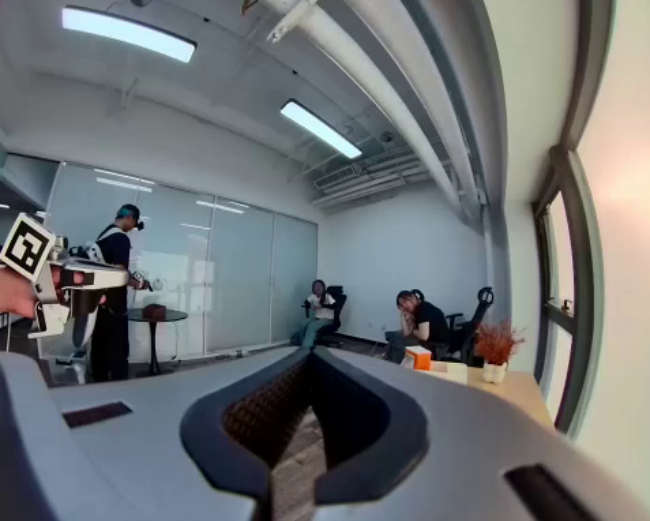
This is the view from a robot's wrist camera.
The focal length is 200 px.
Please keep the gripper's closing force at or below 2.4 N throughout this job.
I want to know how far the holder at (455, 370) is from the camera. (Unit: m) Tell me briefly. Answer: Around 0.76 metres.
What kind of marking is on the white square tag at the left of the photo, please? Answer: A black-and-white, QR-like marker pattern
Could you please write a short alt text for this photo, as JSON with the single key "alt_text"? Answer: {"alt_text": "Wide-angle view past a gripper into an office room with two seated people, one standing person wearing a headset, and a wall of glass panels."}
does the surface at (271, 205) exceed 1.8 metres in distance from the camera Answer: yes
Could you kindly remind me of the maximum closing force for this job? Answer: 2.4 N
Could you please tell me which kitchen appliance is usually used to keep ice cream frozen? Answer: A freezer
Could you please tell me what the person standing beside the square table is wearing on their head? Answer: The table is round rather than square, and the person beside it is wearing a headset.
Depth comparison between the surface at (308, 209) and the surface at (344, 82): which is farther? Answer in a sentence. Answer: The surface at (308, 209) is deeper.
